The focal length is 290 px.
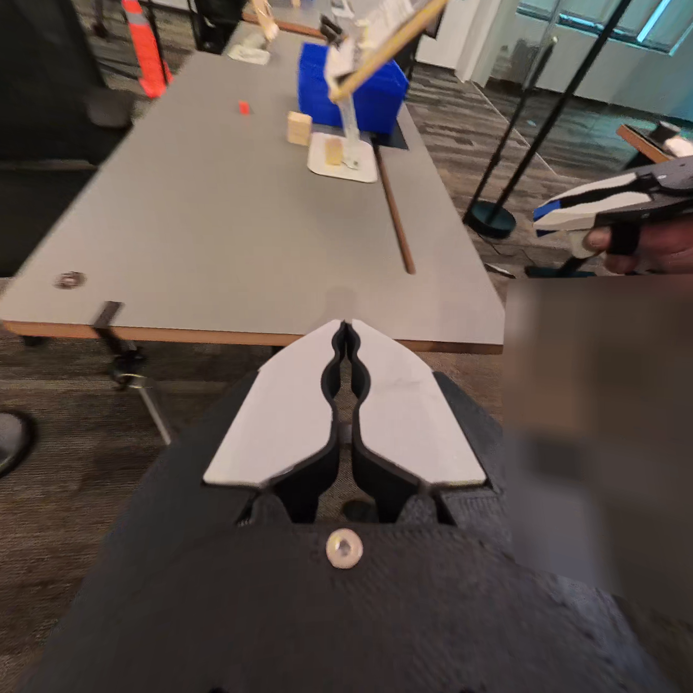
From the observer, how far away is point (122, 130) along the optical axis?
0.696m

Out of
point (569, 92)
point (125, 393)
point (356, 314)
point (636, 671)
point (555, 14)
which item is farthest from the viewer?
point (555, 14)

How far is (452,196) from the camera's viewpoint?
2426 mm

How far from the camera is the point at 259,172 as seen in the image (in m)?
0.651

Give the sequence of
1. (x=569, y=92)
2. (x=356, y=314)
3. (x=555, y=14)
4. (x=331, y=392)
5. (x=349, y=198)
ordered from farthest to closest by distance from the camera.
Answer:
(x=555, y=14), (x=569, y=92), (x=349, y=198), (x=356, y=314), (x=331, y=392)

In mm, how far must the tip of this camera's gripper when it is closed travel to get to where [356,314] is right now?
328

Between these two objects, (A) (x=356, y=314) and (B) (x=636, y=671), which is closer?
(B) (x=636, y=671)

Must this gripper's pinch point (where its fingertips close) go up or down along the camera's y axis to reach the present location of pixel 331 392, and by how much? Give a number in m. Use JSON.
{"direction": "down", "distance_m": 0.027}

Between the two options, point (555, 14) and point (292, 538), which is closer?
point (292, 538)

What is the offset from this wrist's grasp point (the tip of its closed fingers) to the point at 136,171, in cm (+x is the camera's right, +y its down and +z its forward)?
(-41.7, -33.7, 43.3)

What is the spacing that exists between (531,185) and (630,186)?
327.8 centimetres

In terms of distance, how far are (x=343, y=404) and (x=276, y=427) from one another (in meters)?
1.177

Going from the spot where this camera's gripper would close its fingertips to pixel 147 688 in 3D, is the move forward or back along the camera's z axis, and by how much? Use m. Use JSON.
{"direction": "back", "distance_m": 0.106}

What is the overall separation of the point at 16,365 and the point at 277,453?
1598 mm

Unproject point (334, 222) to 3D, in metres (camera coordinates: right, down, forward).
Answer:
(-0.025, -0.255, 0.595)

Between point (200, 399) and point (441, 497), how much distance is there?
1244 mm

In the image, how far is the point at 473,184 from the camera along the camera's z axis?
2611 mm

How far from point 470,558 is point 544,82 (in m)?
7.004

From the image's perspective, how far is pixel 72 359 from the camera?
3.747 feet

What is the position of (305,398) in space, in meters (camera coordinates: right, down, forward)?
(-0.012, 0.015, 0.084)

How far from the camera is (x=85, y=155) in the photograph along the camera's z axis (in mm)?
969

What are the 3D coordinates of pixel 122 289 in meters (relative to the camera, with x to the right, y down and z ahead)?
(-0.319, -0.081, 0.414)

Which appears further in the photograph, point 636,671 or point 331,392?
point 331,392

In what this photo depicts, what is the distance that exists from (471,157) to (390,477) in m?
3.692

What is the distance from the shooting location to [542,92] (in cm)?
476.6

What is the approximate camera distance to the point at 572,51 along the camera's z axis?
14.333 ft

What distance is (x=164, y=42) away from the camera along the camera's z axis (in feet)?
10.389
